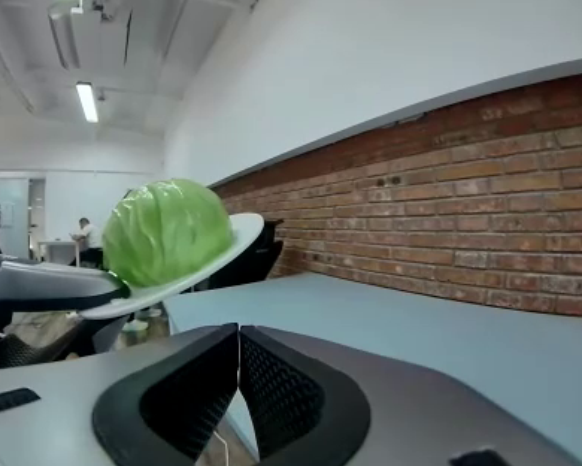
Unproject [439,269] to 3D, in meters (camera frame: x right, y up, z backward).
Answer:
(0.535, -0.135, -0.773)

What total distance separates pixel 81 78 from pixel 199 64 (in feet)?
5.200

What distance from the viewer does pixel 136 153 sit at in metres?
3.597

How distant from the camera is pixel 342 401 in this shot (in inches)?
2.34

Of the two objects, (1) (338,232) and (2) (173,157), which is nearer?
(1) (338,232)

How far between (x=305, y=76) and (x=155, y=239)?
3.954 feet

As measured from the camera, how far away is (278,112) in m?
1.194

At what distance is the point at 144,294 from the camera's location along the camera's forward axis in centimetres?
11.2

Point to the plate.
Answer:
(242,233)

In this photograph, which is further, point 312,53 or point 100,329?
point 312,53

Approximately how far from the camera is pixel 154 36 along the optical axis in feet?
5.288

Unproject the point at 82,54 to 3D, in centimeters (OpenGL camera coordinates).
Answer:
(-191.0, 172.9, -117.4)

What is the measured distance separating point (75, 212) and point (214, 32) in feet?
13.043

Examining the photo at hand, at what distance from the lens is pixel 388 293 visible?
0.871 metres

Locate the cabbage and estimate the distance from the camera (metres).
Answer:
(164, 230), 0.115 metres

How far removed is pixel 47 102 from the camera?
2.073m

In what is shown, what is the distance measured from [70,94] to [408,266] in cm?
482.2

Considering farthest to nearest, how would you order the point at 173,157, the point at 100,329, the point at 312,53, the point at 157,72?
the point at 173,157 → the point at 157,72 → the point at 312,53 → the point at 100,329

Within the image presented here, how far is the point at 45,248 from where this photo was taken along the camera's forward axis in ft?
8.601
